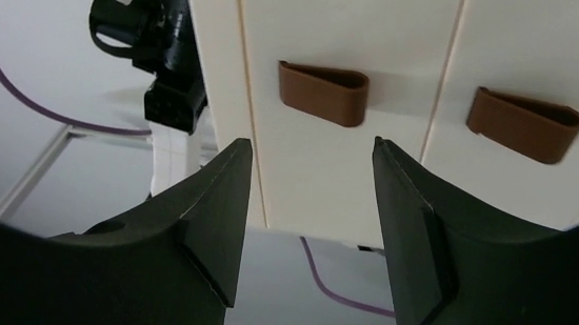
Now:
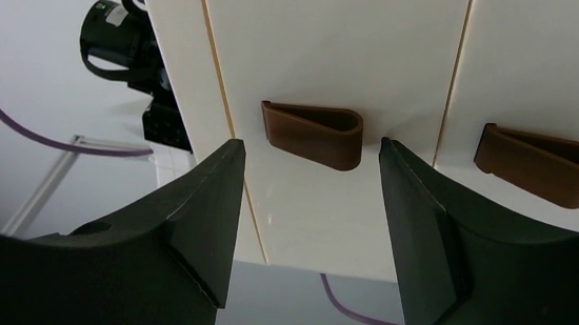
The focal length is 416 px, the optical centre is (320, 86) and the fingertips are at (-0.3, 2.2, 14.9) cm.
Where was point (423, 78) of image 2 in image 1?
[422, 41]
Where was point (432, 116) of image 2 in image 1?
[430, 78]
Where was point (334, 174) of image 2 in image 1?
[340, 130]
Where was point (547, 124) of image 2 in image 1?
[528, 87]
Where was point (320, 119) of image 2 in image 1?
[331, 77]
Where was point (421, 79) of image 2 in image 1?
[420, 42]
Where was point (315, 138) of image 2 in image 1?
[324, 95]
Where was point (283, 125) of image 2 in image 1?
[296, 83]
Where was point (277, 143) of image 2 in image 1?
[289, 102]
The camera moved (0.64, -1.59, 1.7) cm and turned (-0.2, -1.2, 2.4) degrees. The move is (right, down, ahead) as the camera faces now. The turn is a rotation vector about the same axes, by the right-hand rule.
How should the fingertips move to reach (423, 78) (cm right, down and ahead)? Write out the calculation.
Match in image 1: (422, 41)
Lens distortion: small
Corrected for the turn = (422, 41) rotated by (0.2, 1.2, -2.4) degrees = (429, 35)
Disparity in y = 35 - 78 = -43 px
Pixels from centre = 35 - 86 = -51 px
Depth = (focal length × move down - pixels from centre × move ahead) / disparity = (416 × (-1.59) - (-51) × 1.7) / (-43) = (-661.44 - (-86.7)) / (-43) = -574.74 / (-43) = 13.4 cm
Right of the camera = (x - centre x) × depth / focal length = (423 - 320) × 13.4 / 416 = 3.3 cm
Down from the camera = (y - centre y) × depth / focal length = (78 - 86) × 13.4 / 416 = -0.3 cm
From the fingertips = (right, down, depth) - fingertips = (3.3, -0.3, 13.4) - (-0.3, 2.2, 14.9) = (3.6, -2.5, -1.5) cm
Is that point where the fingertips would close? no
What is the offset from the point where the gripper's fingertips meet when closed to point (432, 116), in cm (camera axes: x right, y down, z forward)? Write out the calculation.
Match in image 1: (430, 78)
Lens distortion: small
Corrected for the turn = (430, 78) rotated by (0.2, 1.2, -2.4) degrees = (439, 72)
Disparity in y = 72 - 116 = -44 px
Pixels from centre = 72 - 86 = -14 px
Depth = (focal length × move down - pixels from centre × move ahead) / disparity = (416 × (-1.59) - (-14) × 1.7) / (-44) = (-661.44 - (-23.8)) / (-44) = -637.64 / (-44) = 14.5 cm
Right of the camera = (x - centre x) × depth / focal length = (432 - 320) × 14.5 / 416 = 3.9 cm
Down from the camera = (y - centre y) × depth / focal length = (116 - 86) × 14.5 / 416 = 1.0 cm
From the fingertips = (right, down, depth) - fingertips = (3.9, 1.0, 14.5) - (-0.3, 2.2, 14.9) = (4.2, -1.2, -0.4) cm
Is that point where the fingertips would close? maybe
